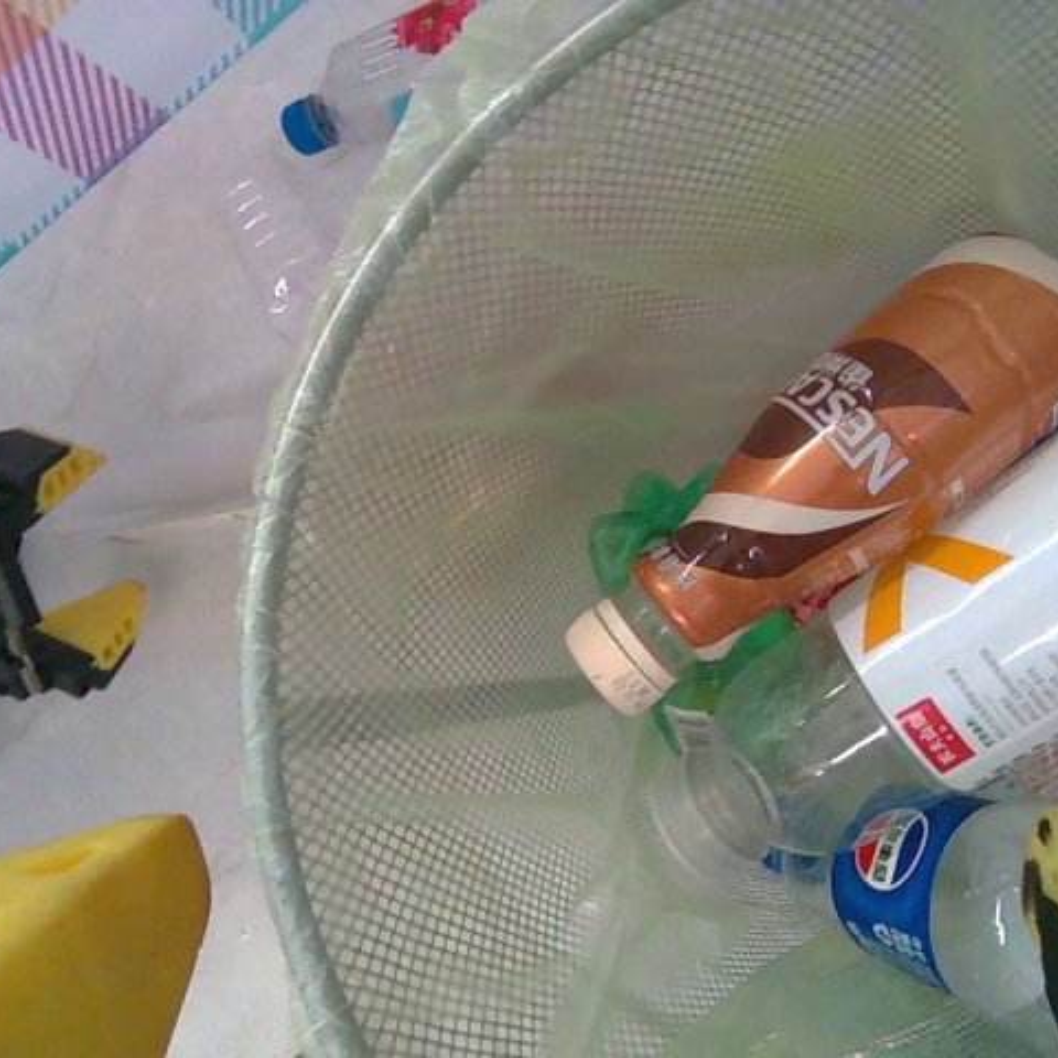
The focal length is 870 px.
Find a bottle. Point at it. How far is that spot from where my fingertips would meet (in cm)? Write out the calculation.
Where the fingertips would meet: at (612, 858), depth ~ 9.3 cm
Bottle: at (977, 358), depth ~ 21.9 cm
Forward = object depth - fingertip depth = 21.9 - 9.3 = 12.6 cm
Right of the fingertips ~ 9.5 cm
Down from the fingertips ~ -7.9 cm
Total distance = sqrt(forward**2 + right**2 + down**2) = sqrt(12.6**2 + 9.5**2 + (-7.9)**2) = 17.6 cm
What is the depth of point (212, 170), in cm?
60.0
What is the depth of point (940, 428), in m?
0.220
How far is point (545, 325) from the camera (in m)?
0.217
